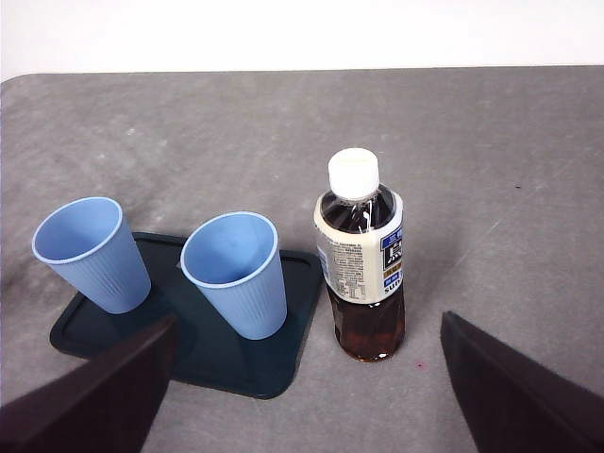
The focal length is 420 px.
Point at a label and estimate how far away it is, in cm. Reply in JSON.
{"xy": [361, 264], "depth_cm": 28.2}
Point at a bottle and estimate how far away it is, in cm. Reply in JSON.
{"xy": [360, 212], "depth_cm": 26.5}
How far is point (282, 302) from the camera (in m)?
0.397
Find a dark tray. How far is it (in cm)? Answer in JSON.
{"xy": [217, 359], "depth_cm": 40.2}
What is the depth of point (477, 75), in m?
0.673
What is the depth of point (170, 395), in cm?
38.7
